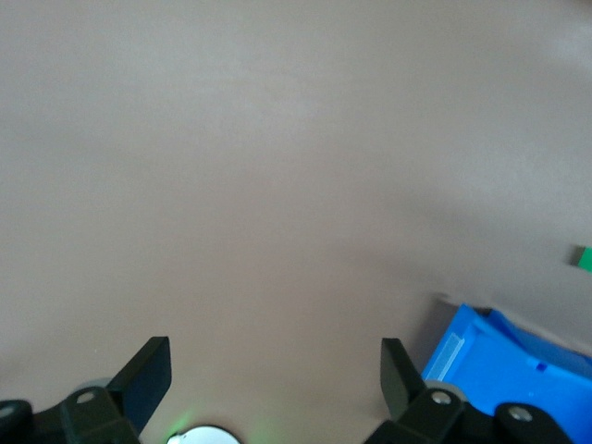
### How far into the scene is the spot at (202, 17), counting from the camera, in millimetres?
Its depth is about 569 millimetres.

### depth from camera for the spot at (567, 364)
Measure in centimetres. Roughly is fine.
52 centimetres or so.

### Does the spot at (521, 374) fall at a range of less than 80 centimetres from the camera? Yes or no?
yes

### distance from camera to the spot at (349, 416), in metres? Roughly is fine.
It's 0.70 metres away.

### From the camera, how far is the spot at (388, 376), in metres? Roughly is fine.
Somewhere near 0.14 metres.

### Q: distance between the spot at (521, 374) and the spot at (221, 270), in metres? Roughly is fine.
They're about 0.57 metres apart.

